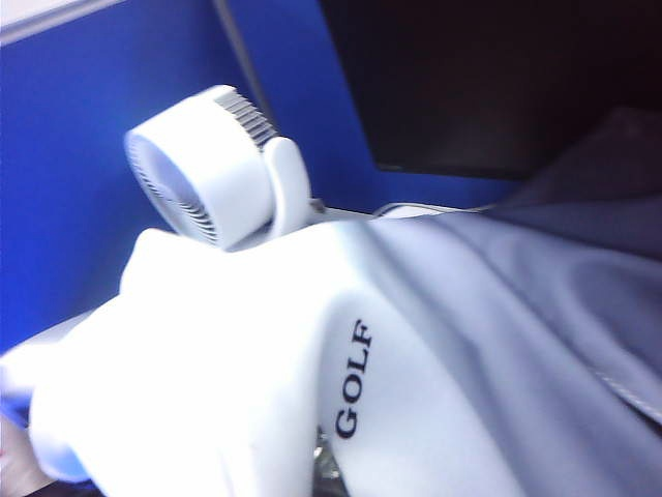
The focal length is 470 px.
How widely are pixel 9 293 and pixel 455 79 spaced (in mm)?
634

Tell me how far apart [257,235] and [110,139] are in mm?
260

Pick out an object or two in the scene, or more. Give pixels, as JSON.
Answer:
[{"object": "backpack", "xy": [247, 383]}]

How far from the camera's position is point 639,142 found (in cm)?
33.2

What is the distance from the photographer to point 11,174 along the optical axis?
24.39 inches

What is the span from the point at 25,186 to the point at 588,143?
0.668 meters

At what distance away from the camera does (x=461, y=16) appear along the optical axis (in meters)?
0.358

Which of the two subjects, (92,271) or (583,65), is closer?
(583,65)

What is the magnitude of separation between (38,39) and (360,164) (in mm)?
494

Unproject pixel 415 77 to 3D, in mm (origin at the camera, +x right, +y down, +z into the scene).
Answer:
(71, -154, 427)

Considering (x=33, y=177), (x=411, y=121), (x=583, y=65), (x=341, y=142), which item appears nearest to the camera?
(x=583, y=65)

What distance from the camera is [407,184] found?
75.6cm

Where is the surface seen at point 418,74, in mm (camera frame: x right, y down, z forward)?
(73, -155, 424)

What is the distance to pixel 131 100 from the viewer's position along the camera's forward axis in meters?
0.724

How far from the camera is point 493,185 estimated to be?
24.45 inches

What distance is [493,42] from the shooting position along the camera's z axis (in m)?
0.356

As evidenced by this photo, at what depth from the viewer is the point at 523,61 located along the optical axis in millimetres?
351

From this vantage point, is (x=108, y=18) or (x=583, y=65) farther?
(x=108, y=18)
